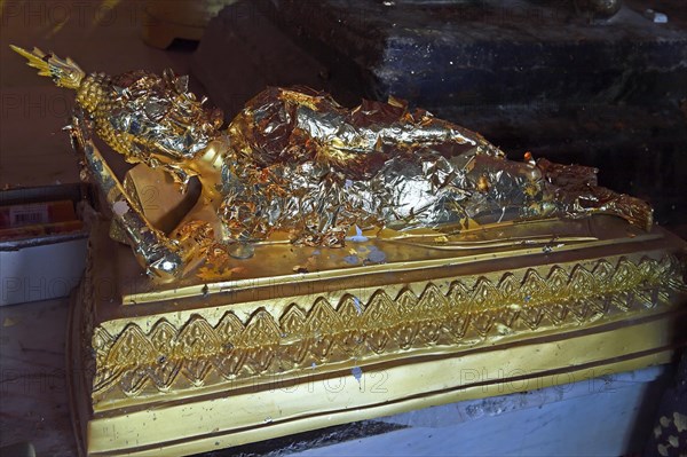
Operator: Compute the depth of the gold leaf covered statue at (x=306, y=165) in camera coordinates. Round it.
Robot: 93 cm
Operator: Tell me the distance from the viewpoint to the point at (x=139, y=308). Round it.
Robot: 86 cm
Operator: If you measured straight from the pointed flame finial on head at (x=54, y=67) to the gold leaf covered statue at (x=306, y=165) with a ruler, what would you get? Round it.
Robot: 21 cm
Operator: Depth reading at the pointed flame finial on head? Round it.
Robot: 84 cm
